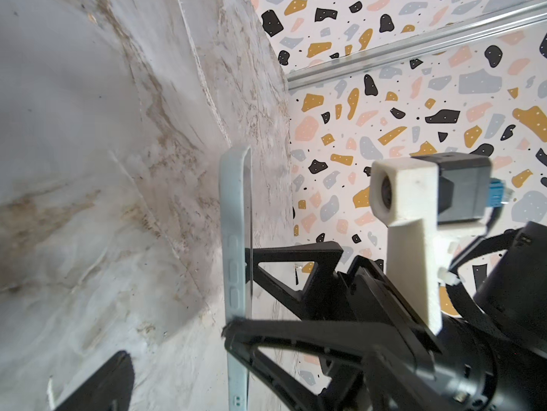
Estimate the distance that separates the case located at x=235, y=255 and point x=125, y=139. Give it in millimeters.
100
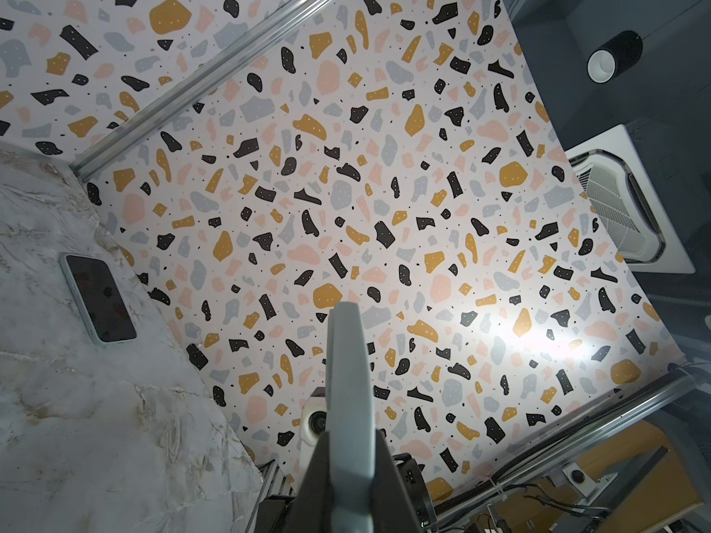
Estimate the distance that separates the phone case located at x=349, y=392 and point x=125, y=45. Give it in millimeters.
666
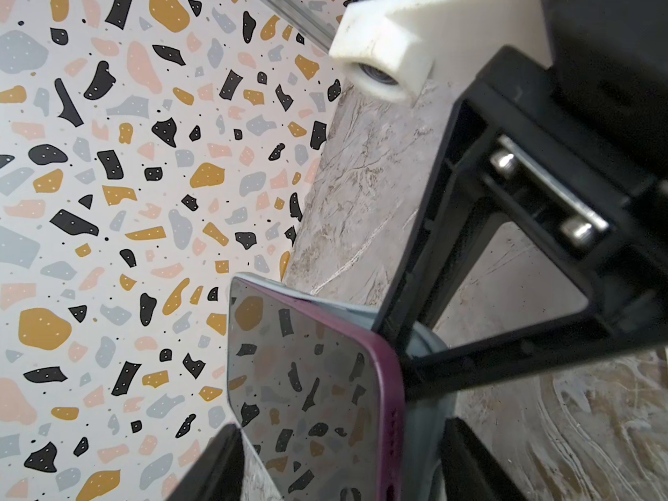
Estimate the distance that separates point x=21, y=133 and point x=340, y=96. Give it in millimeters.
523
